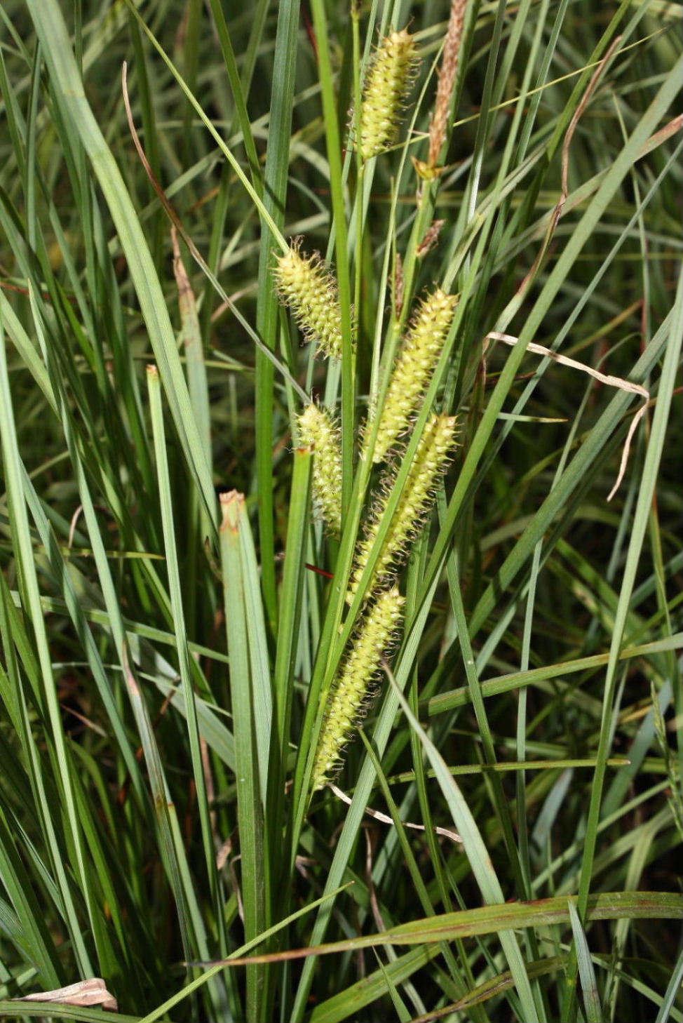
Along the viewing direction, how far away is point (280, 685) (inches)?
12.2 inches
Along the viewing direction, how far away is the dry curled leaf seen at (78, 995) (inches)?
12.3 inches
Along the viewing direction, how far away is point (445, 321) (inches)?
11.1 inches
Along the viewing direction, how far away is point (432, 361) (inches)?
11.3 inches
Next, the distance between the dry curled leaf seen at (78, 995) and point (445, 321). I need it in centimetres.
18.9 centimetres
